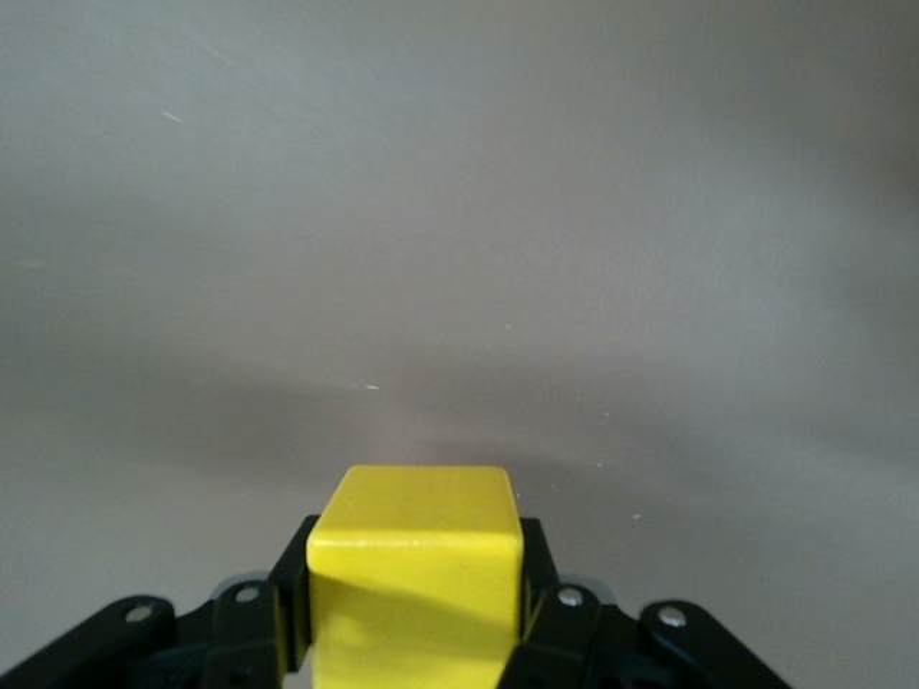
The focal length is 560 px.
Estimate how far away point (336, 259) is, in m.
0.253
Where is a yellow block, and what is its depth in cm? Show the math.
Pixel: (412, 546)
Endpoints: (310, 577), (519, 577)
Size in pixels = 519 − 310 = 209 px
Real size ≈ 4.7 cm
Depth = focal length × real size ÷ size in pixels = 560 × 4.7 ÷ 209 = 12.6 cm
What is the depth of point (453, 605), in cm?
12.6
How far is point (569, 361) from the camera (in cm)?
26.5
